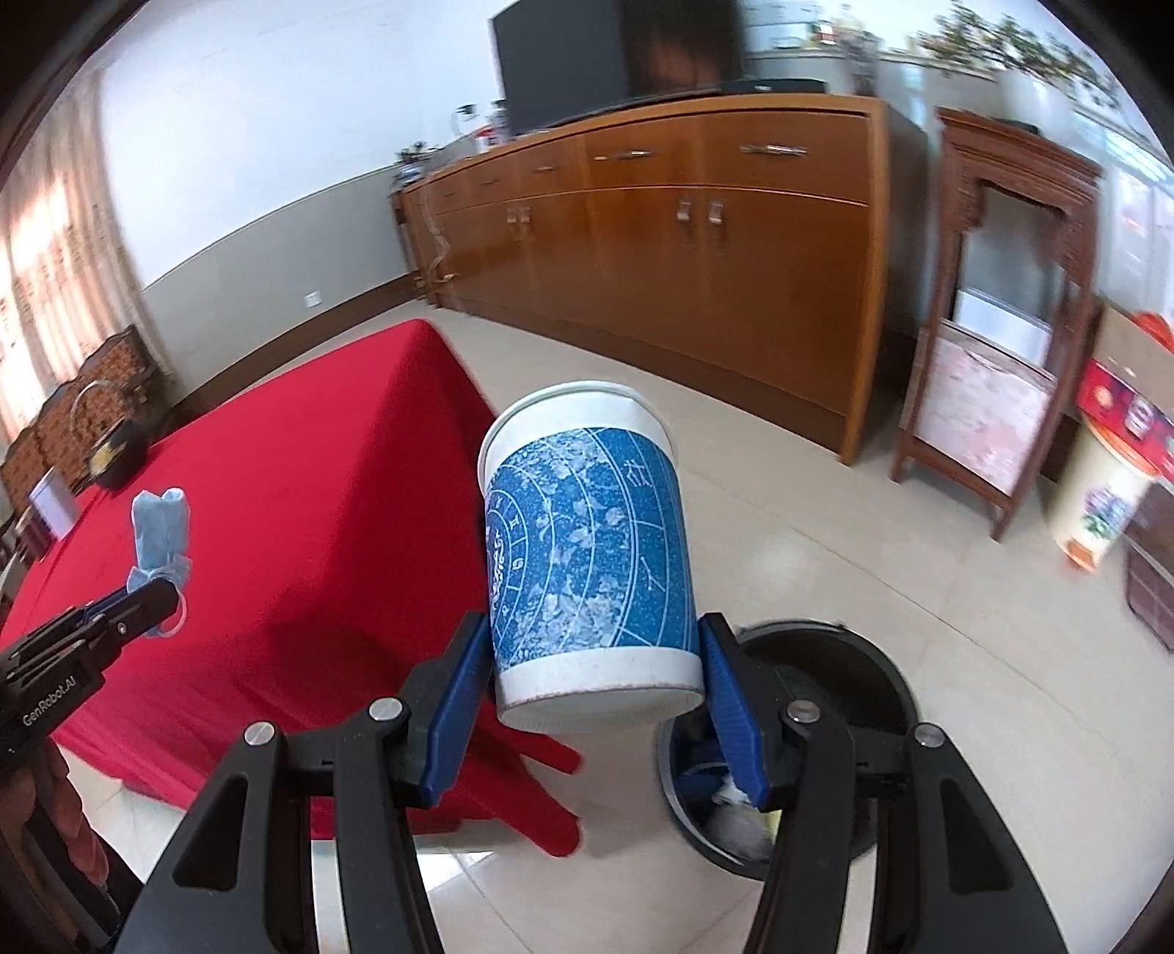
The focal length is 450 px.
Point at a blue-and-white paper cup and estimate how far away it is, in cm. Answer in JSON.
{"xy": [593, 617], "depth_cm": 9.7}
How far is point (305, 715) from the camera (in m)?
0.24
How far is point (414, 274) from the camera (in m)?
2.56
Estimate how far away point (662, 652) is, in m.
0.10
